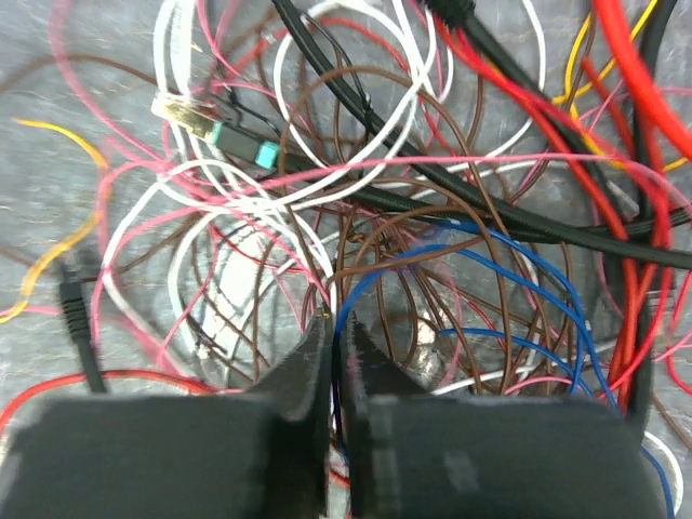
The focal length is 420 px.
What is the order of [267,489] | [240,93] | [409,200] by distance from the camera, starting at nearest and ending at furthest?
[267,489] < [409,200] < [240,93]

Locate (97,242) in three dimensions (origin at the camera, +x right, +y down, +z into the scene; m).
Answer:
(-0.106, -0.008, 0.180)

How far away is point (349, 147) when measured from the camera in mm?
169

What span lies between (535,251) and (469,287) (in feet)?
0.095

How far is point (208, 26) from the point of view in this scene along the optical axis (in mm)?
171

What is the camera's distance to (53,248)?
183mm

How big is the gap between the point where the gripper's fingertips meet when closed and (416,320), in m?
0.037

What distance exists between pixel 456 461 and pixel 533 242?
0.135m

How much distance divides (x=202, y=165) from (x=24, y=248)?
0.093m

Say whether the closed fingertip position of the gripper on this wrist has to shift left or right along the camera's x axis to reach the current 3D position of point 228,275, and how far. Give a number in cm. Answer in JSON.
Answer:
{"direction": "left", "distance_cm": 4.6}

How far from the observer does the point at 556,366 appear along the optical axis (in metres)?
0.163

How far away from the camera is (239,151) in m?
0.154

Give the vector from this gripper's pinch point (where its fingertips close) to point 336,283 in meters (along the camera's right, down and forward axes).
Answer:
(-0.001, -0.013, -0.002)

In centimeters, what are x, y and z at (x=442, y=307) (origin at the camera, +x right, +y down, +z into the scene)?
(3.9, 1.8, 16.5)

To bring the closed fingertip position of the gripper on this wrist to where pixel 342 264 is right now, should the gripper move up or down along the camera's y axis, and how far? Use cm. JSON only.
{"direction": "up", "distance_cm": 1.9}

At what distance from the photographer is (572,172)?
0.542 feet

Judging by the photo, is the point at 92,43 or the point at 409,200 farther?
the point at 92,43

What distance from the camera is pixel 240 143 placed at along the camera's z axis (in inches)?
6.01

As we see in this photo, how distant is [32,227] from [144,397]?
19.4 cm

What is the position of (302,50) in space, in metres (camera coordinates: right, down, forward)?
(-0.016, -0.082, 0.163)

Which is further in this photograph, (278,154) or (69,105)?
(69,105)

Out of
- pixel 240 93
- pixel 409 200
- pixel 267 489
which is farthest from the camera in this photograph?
pixel 240 93

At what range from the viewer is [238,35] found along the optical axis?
0.563ft

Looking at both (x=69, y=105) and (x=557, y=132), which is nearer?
(x=557, y=132)

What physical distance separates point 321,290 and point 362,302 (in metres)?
0.022

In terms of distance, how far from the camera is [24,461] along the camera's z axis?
31mm

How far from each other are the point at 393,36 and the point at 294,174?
7.2 cm
